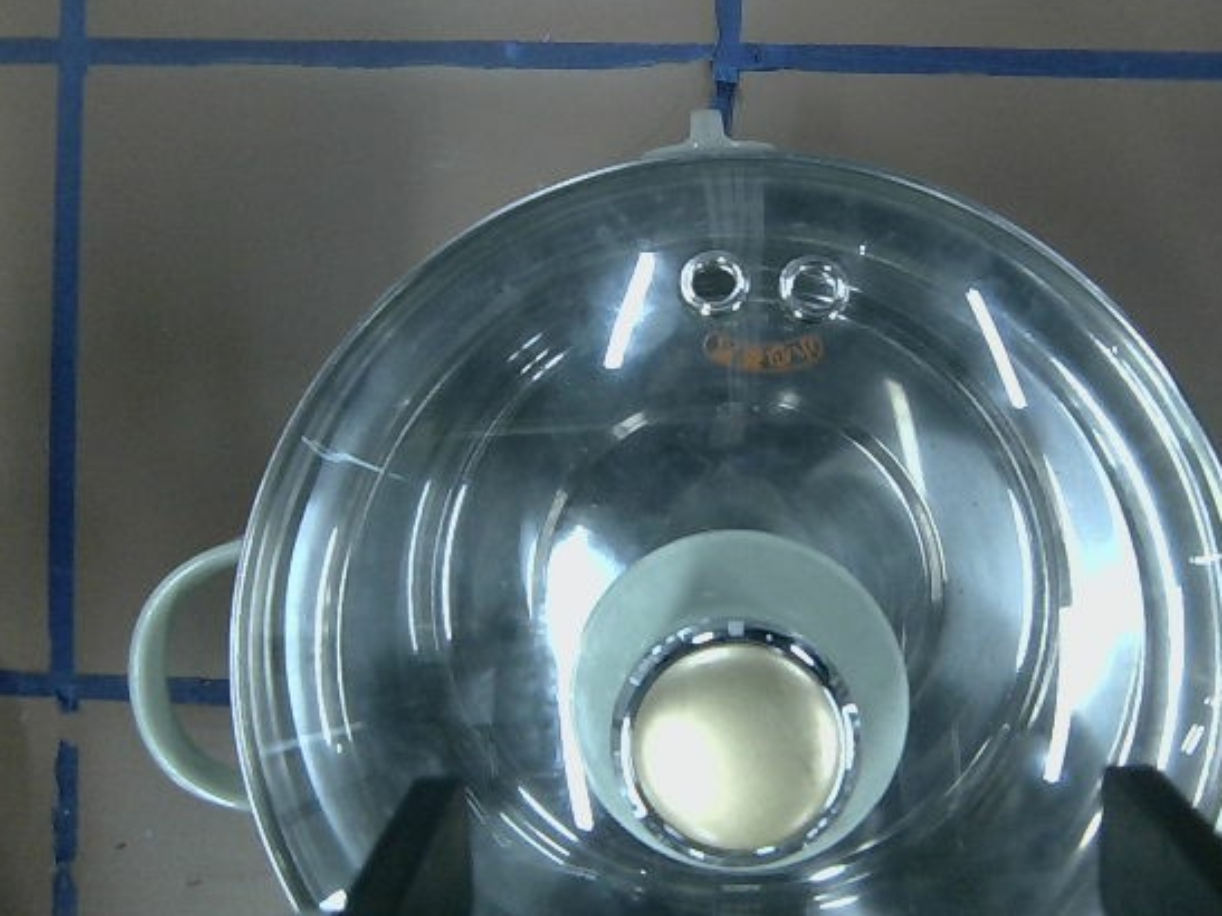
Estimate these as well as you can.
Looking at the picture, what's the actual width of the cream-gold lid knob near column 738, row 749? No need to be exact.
Around 4 cm.
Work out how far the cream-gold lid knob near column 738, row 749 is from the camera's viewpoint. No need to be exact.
Around 18 cm.
